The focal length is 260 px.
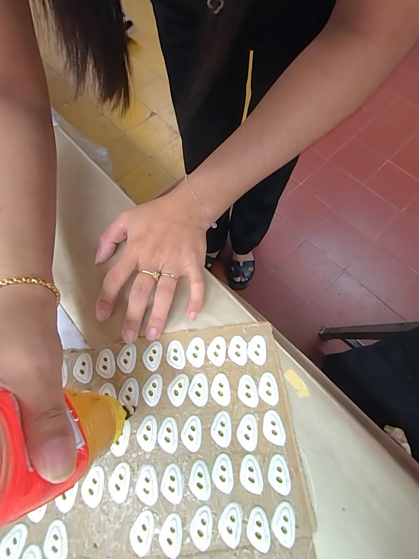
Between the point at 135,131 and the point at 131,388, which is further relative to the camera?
the point at 135,131

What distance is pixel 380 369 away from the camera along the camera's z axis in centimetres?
37.3

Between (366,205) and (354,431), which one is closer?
(354,431)

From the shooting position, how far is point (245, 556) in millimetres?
192

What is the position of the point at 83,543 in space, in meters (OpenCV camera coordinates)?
(-0.095, 0.201, 0.197)

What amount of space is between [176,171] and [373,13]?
1123 millimetres

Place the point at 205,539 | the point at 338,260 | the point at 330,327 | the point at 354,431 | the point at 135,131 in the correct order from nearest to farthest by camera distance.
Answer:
the point at 205,539 → the point at 354,431 → the point at 330,327 → the point at 338,260 → the point at 135,131

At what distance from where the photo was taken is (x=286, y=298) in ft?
3.381

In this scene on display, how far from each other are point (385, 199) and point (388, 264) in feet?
1.067

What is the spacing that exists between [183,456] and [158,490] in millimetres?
30

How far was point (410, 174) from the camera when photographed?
1.174 m

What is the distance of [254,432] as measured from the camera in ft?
0.724

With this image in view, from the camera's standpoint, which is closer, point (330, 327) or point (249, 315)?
point (249, 315)

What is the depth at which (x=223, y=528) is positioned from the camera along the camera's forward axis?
0.198 m

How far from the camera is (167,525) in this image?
19.9cm

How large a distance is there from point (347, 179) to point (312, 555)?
1.364m

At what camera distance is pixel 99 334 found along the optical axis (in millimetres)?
254

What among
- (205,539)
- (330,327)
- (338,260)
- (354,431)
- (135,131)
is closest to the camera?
(205,539)

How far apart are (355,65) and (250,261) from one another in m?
0.837

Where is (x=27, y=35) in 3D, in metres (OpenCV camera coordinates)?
(-0.153, -0.205, 0.217)

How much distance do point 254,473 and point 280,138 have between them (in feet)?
0.954

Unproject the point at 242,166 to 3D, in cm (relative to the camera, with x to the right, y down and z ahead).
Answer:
(3.2, -11.1, 25.3)

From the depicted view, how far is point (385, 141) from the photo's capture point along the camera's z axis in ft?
4.146
